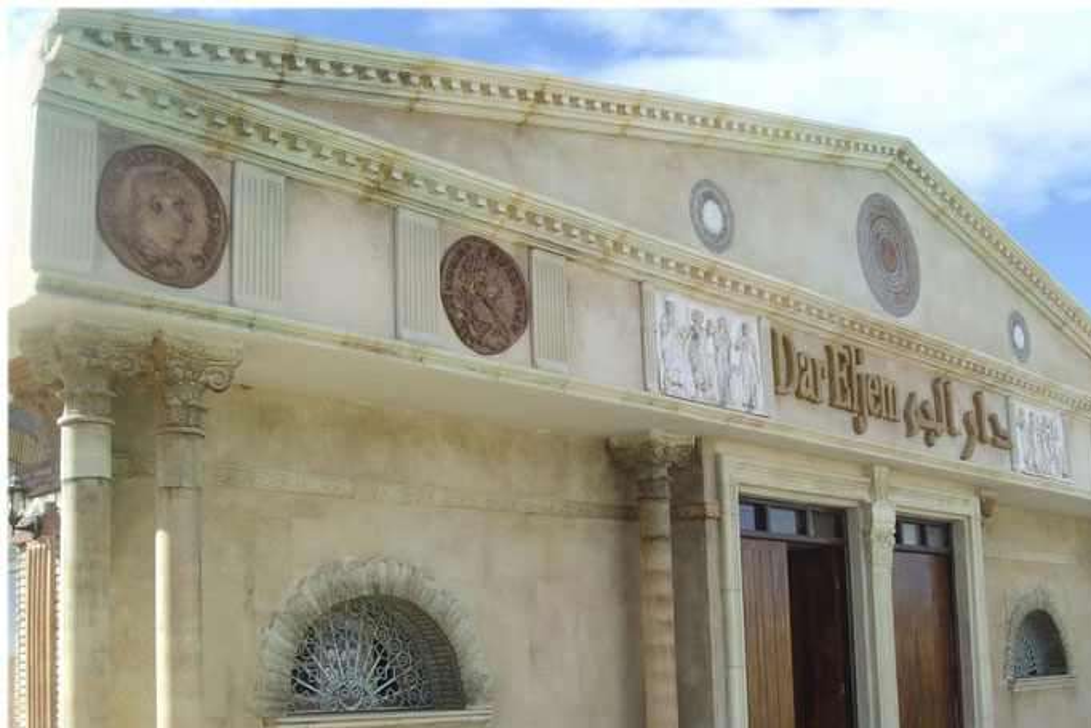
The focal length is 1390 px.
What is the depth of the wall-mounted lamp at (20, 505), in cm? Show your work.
Edge pixels: (17, 476), (19, 537)
Real span ≈ 34.7 cm
Apparent span = √((19 - 17)² + (537 - 476)²) = 61 px
Depth = focal length · real span / apparent span = 1390 · 34.7 / 61 = 790.7 cm
